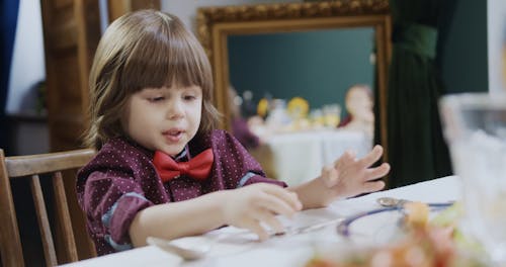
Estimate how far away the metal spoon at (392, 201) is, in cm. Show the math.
Opposite edges: (377, 200), (411, 201)
True span across the view ~ 5.1 cm
Apparent span = sqrt((411 - 377)**2 + (201 - 200)**2) = 34 px
Focal length ~ 590 px
Depth = focal length * true span / apparent span = 590 * 5.1 / 34 = 88.5 cm
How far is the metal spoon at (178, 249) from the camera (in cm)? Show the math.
Opposite edges: (146, 239), (202, 257)
True span across the view ~ 6.4 cm
Apparent span = sqrt((202 - 146)**2 + (257 - 239)**2) = 59 px
Depth = focal length * true span / apparent span = 590 * 6.4 / 59 = 64.0 cm
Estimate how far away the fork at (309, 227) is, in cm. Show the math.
Opposite edges: (272, 235), (342, 221)
True span across the view ~ 9.2 cm
Apparent span = sqrt((342 - 272)**2 + (235 - 221)**2) = 71 px
Depth = focal length * true span / apparent span = 590 * 9.2 / 71 = 76.5 cm
